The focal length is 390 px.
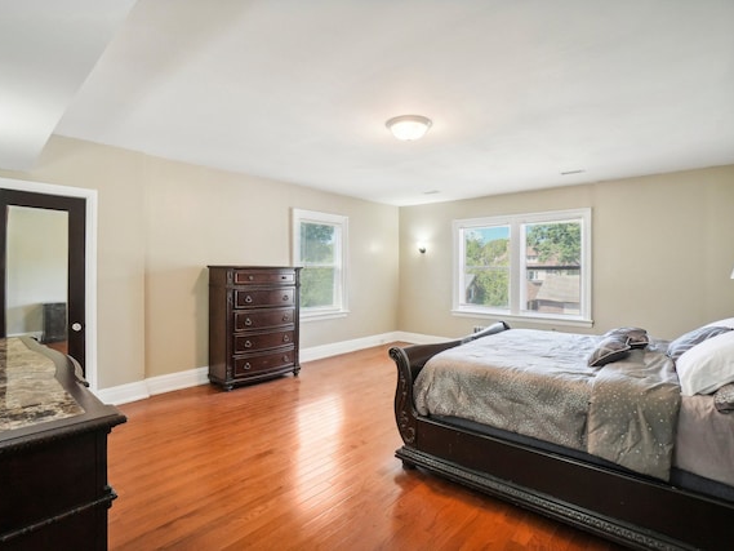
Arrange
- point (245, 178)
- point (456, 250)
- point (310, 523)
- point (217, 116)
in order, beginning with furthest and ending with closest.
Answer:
point (456, 250)
point (245, 178)
point (217, 116)
point (310, 523)

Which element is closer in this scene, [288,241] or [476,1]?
[476,1]

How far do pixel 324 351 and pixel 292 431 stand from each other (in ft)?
9.08

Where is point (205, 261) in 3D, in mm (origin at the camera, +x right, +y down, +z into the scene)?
(-1912, -169, 4674)

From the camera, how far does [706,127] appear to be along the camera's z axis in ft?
10.5

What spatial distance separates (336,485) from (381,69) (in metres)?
2.56

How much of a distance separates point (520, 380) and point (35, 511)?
7.00 ft

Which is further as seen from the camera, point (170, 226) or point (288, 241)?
point (288, 241)

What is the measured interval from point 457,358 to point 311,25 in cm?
211

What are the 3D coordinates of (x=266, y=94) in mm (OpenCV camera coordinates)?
(-696, -1253, 2724)

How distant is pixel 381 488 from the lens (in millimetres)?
2409

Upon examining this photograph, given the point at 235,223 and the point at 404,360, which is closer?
the point at 404,360

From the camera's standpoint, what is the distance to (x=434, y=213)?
6.90 m

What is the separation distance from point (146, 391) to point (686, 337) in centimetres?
482

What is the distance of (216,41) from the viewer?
2094mm

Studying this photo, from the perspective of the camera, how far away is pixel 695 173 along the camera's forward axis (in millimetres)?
4500

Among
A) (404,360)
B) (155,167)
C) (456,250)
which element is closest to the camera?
(404,360)

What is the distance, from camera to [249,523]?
2.08m

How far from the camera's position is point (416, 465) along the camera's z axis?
2.57 metres

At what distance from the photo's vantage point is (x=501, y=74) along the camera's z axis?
240 cm

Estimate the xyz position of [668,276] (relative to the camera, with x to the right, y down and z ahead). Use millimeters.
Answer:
(3660, 15, 4687)

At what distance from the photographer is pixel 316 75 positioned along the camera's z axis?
2.44 metres

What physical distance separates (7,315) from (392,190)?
4555 millimetres
